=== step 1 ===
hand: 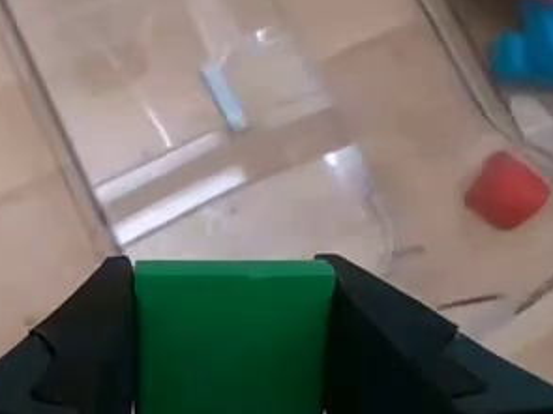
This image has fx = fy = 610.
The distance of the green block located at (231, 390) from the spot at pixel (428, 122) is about two hundred ninety-two millimetres.
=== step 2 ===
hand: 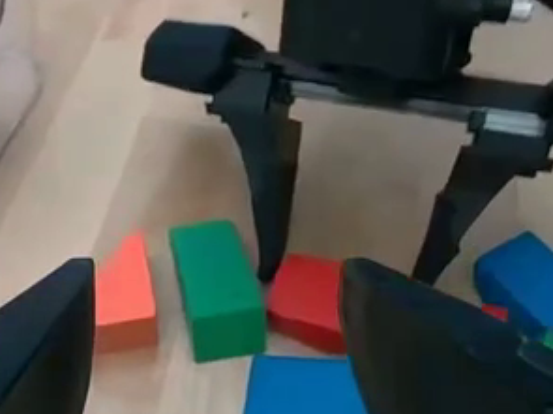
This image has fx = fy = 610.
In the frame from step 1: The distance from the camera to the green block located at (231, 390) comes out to ninety-three millimetres.
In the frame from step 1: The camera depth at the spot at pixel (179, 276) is eighty-nine millimetres.
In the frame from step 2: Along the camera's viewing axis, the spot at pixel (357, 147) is three hundred twenty-three millimetres out.
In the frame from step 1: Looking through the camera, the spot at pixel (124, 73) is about two hundred ninety-seven millimetres away.
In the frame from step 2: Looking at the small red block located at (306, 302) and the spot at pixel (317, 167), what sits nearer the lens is the small red block located at (306, 302).
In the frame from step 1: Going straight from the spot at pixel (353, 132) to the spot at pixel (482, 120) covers eighty-four millimetres.
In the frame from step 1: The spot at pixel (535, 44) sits three hundred seventy-two millimetres from the camera.
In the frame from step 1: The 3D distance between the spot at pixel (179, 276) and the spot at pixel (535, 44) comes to three hundred thirty-nine millimetres.
